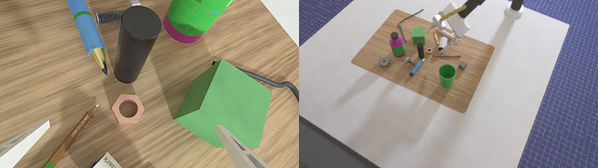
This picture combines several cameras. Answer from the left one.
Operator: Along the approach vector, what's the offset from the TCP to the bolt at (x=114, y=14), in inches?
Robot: 3.8 in.
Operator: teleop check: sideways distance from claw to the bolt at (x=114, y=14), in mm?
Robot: Left by 26 mm.
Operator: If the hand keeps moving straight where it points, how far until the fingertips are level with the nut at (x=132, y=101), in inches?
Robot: 2.1 in.
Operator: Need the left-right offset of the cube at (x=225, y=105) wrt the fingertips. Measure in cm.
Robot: Right by 6.9 cm.
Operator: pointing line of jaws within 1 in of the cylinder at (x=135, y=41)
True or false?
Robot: False.
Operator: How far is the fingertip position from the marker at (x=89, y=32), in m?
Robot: 0.105 m.
